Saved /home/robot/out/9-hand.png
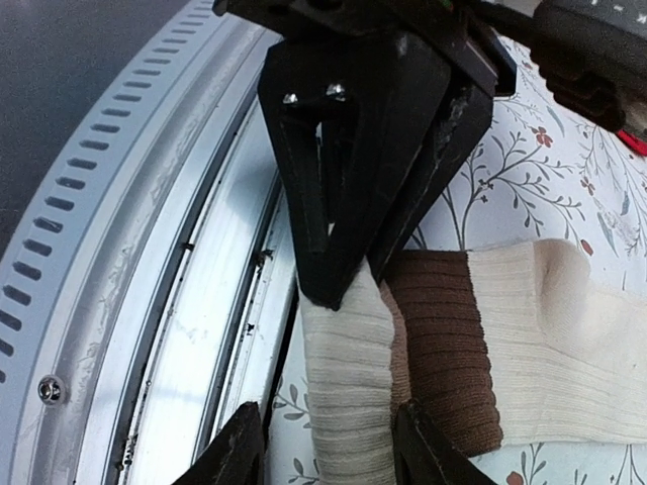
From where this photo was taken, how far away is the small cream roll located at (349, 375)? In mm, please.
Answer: 93 mm
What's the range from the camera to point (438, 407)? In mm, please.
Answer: 97 mm
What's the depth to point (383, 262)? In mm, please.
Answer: 105 mm
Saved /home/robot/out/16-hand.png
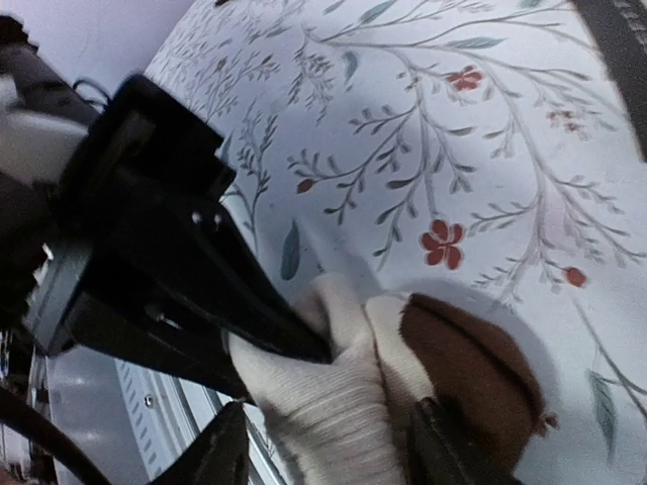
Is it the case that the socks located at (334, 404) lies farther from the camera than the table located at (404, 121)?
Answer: nope
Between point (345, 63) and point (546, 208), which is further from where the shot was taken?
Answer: point (345, 63)
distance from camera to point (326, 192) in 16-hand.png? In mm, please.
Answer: 159 mm
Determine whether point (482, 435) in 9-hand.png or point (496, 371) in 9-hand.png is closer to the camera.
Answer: point (482, 435) in 9-hand.png
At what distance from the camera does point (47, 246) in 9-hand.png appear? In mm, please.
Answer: 111 mm
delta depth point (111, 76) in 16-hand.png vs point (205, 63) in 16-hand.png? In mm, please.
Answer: 223 mm
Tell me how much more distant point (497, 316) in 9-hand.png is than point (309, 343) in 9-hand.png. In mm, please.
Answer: 23 mm
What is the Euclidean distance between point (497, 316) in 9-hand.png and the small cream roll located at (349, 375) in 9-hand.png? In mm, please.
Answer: 71 mm
